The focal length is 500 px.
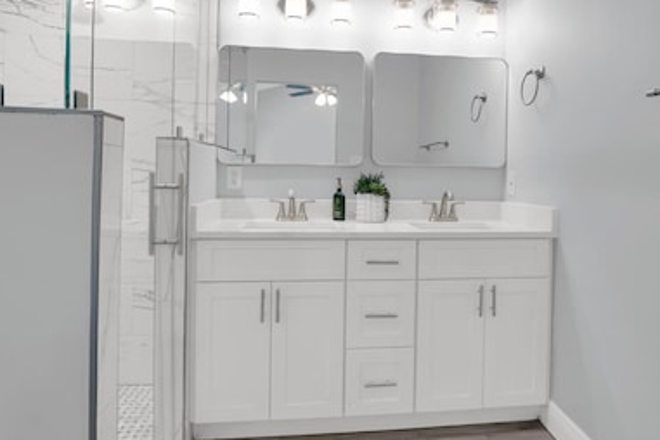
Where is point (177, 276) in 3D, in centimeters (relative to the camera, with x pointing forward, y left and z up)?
(198, 56, -20)

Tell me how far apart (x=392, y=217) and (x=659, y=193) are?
139cm

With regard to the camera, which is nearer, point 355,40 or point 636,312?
point 636,312

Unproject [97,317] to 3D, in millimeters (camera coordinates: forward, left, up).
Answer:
(1005, 424, -176)

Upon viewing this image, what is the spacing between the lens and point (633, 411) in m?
1.60

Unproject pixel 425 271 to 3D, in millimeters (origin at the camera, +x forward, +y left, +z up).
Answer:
(2138, -417, -213)

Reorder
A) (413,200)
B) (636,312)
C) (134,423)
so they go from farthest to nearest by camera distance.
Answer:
(413,200), (134,423), (636,312)

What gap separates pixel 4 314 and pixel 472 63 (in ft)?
7.67

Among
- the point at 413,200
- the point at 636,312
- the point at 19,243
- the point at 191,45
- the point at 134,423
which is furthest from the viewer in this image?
the point at 413,200

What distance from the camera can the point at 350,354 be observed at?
2147 millimetres

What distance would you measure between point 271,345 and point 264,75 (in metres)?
1.33

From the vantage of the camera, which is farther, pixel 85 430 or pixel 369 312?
pixel 369 312

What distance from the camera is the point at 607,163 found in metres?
1.71

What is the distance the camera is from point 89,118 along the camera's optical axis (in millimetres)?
954

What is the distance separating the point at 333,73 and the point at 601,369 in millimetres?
1828

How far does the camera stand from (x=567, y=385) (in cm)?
205

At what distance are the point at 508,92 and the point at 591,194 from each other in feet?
3.27

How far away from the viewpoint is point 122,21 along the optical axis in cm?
144

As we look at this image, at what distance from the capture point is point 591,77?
1.79 meters

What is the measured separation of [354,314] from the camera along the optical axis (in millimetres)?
2135

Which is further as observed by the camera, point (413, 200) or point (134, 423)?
point (413, 200)

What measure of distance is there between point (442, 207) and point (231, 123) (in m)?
1.17

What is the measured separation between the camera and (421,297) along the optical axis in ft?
7.04
